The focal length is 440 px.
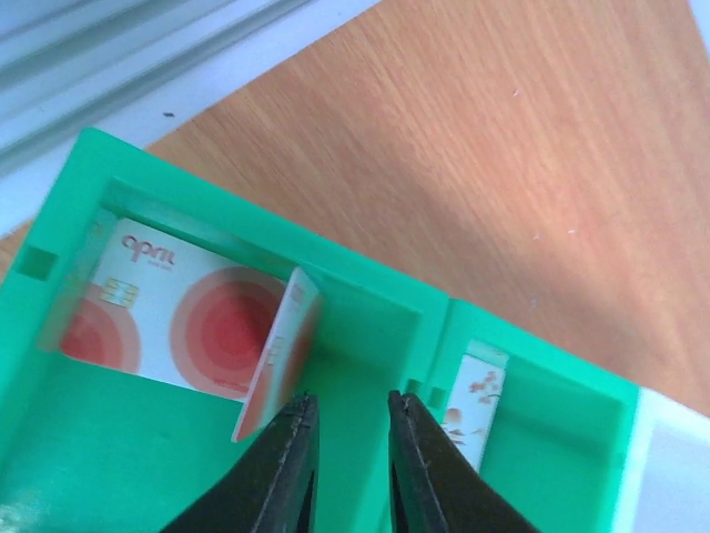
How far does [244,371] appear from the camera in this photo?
18.9 cm

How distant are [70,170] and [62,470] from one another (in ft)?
0.41

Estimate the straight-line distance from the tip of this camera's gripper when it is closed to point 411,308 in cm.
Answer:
5.6

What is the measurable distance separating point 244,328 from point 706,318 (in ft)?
1.31

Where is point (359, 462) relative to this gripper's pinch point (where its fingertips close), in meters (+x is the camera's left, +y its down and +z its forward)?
(-0.002, 0.032, 0.047)

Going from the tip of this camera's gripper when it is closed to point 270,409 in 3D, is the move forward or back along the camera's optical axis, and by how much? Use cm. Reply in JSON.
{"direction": "forward", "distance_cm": 6.0}

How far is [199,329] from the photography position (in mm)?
180

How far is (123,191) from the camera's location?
11.9cm

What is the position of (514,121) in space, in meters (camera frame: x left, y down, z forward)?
(-0.104, -0.090, 0.276)

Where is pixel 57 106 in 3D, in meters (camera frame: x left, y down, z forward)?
(0.125, -0.067, 0.182)

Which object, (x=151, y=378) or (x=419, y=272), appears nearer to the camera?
(x=151, y=378)

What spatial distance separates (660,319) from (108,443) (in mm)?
385

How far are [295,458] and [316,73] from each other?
0.635 feet

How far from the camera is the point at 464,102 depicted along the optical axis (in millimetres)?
258

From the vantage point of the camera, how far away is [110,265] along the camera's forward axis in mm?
165

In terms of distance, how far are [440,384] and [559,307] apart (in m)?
0.18

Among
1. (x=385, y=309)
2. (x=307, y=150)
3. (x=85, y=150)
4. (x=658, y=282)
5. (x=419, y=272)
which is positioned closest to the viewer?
(x=85, y=150)

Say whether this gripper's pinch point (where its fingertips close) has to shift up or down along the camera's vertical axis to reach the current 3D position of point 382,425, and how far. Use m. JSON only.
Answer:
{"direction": "down", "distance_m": 0.019}

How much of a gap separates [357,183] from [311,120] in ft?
0.13

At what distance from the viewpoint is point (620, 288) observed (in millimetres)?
321

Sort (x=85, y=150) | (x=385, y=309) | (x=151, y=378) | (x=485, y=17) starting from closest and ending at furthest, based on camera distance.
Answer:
(x=85, y=150) < (x=385, y=309) < (x=151, y=378) < (x=485, y=17)

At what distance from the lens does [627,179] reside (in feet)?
1.07

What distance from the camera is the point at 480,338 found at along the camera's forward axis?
0.514ft

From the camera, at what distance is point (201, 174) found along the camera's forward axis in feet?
0.63

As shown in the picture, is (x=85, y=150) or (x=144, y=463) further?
(x=144, y=463)

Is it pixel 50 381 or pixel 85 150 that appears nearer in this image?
pixel 85 150

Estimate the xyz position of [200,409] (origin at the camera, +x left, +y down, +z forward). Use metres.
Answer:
(0.065, 0.063, 0.186)
